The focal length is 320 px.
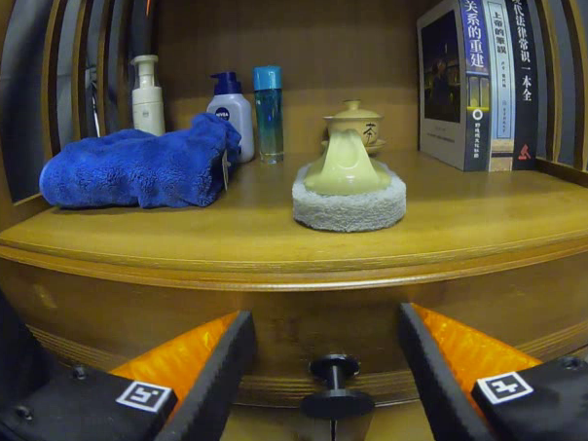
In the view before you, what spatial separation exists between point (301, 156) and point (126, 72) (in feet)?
0.976

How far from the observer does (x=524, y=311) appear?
0.490 feet

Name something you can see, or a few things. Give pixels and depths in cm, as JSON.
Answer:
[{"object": "white pump bottle", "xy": [147, 96], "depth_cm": 37.7}, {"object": "slim teal bottle", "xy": [269, 113], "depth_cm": 39.9}, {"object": "countertop", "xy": [470, 215], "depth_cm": 19.7}]

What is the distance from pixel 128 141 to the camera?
279 mm

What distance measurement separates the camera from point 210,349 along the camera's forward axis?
117 millimetres

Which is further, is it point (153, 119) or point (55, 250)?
point (153, 119)

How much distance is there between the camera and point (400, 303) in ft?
0.488

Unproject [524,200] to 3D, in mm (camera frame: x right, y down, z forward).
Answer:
(189, -14, 213)

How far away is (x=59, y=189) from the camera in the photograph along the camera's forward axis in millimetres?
221

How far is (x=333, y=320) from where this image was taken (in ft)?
0.504

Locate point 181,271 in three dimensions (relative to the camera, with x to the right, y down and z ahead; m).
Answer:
(-0.060, 0.032, 0.162)

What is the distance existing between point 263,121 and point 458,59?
265 mm

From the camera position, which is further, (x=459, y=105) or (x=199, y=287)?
(x=459, y=105)

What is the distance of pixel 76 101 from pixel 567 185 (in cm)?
54.0

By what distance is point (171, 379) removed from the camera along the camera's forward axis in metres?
0.091

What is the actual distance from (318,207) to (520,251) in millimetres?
124

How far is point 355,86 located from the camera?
1.459ft
